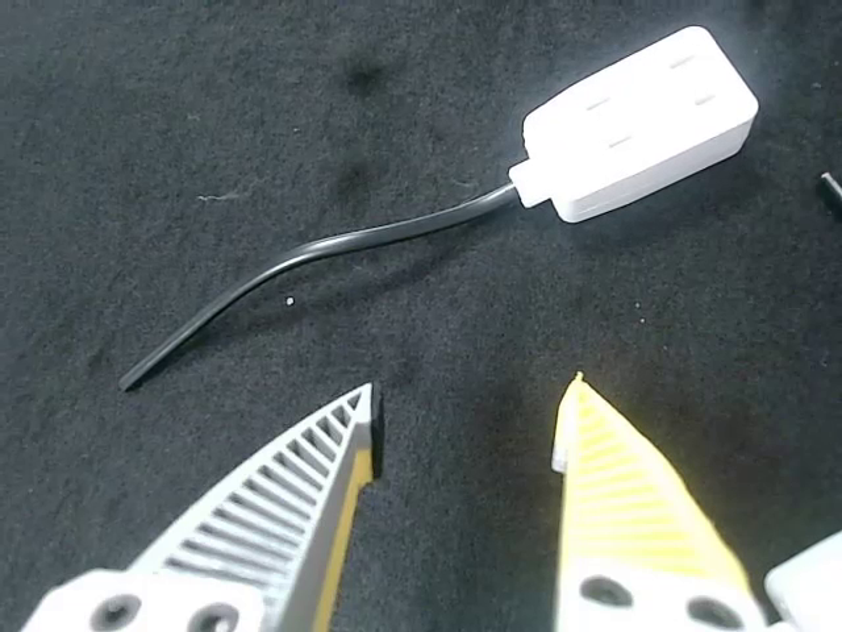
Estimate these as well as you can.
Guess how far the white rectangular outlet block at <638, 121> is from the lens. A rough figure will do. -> Somewhere near 0.15 m.
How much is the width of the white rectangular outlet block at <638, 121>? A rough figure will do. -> Probably around 0.03 m.
